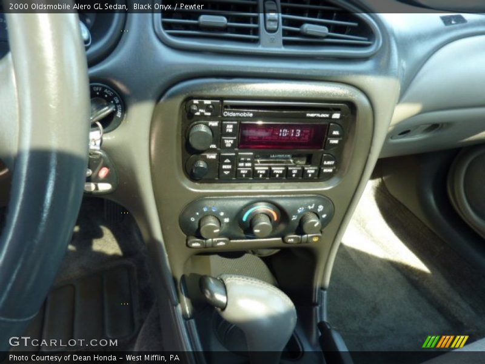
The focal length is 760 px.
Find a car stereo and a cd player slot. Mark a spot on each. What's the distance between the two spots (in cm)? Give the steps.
Car stereo: pixel (263, 139), depth ~ 87.8 cm
Cd player slot: pixel (277, 106), depth ~ 85.9 cm
Offset across the image ~ 4.0 cm
Depth offset = 87.8 - 85.9 = 1.9 cm
Total distance = sqrt(offset across the image**2 + depth offset**2) = sqrt(4.0**2 + 1.9**2) = 4.4 cm
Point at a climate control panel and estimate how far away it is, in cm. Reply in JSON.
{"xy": [255, 219], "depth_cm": 93.3}
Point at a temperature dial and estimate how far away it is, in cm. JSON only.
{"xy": [260, 219], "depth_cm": 93.3}
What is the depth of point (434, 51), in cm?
92.8
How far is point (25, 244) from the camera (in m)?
0.598
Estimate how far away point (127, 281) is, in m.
1.239
